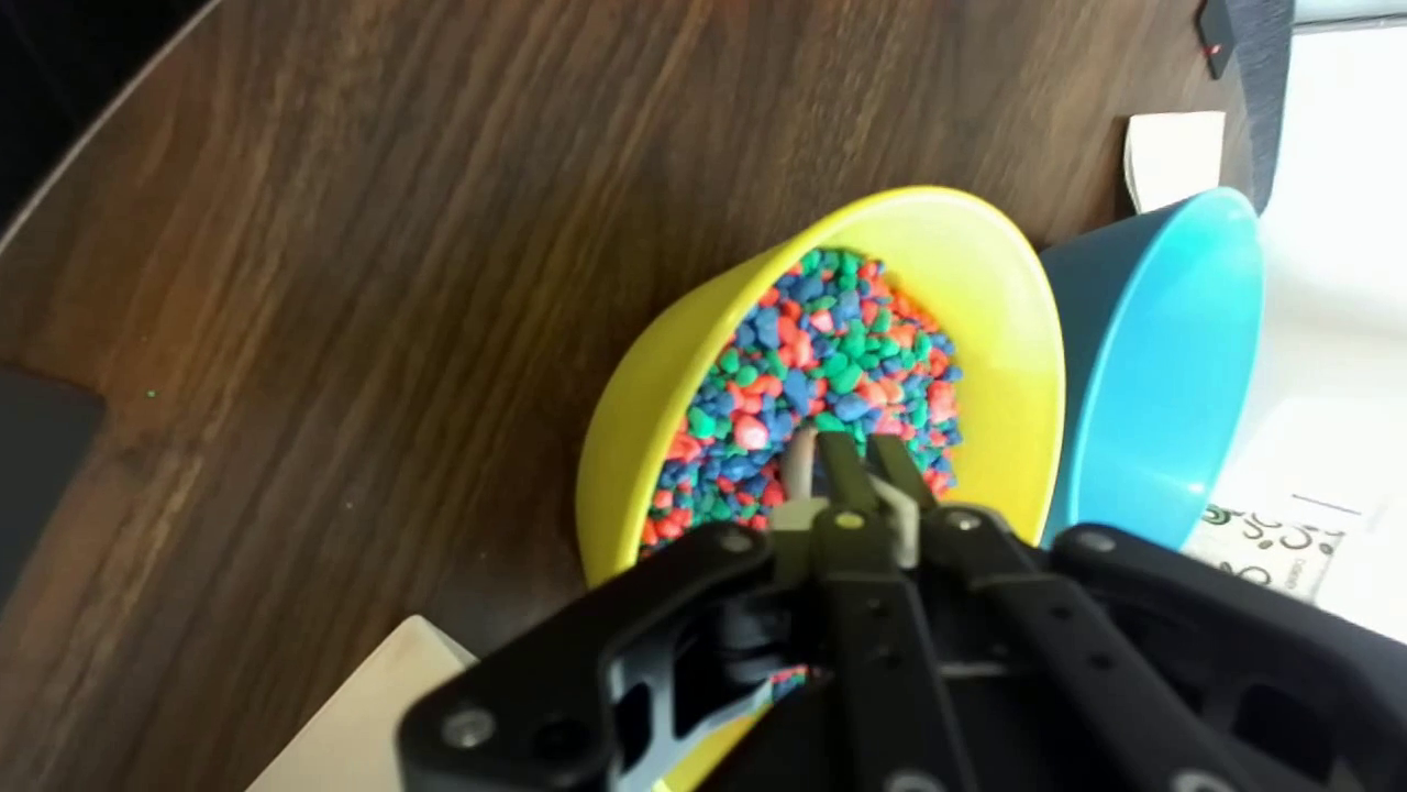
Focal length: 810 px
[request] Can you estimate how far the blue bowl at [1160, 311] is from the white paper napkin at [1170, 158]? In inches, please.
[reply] 3.4 in.
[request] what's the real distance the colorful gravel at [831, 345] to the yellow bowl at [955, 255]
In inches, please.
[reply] 1.8 in.
